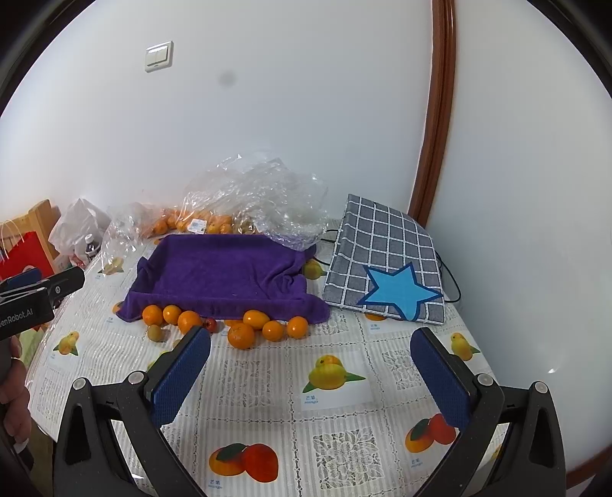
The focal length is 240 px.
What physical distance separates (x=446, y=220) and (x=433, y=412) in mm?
518

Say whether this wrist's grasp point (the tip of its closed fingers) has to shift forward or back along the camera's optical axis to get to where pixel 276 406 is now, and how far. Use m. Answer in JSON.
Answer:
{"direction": "forward", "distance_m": 0.131}

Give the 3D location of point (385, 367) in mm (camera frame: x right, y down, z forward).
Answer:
(113, 161, 319)

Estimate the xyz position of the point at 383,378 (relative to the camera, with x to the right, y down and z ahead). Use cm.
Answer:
(10.6, 17.2, 30.2)

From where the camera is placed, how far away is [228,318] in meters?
0.372

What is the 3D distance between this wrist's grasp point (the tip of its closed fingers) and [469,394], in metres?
0.090

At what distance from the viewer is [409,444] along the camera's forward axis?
0.214 m

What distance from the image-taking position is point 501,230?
383mm

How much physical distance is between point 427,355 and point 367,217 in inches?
19.80

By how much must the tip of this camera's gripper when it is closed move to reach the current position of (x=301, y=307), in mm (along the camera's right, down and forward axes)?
(-16, 37, 242)

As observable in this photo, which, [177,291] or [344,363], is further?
[177,291]

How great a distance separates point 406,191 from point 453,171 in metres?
0.189

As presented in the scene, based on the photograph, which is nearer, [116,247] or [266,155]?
[116,247]

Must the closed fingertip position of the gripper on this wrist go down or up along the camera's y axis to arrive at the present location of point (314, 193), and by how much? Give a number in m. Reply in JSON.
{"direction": "up", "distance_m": 0.178}

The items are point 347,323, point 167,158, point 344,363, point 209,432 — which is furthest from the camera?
point 167,158

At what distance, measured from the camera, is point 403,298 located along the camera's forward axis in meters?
0.414

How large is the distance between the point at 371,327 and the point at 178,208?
1.936ft

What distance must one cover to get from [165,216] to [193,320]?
16.16 inches

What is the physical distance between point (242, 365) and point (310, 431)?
0.445ft

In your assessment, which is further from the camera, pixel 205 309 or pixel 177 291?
pixel 177 291

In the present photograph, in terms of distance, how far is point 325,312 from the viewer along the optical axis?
0.392 metres

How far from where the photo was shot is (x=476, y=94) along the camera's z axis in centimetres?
36.8

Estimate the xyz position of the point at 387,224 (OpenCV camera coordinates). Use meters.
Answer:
(0.188, -0.091, 0.553)

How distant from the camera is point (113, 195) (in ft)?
1.890

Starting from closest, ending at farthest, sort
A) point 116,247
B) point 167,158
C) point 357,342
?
point 357,342, point 116,247, point 167,158

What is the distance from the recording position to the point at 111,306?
342 millimetres

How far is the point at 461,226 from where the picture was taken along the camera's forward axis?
1.726 feet
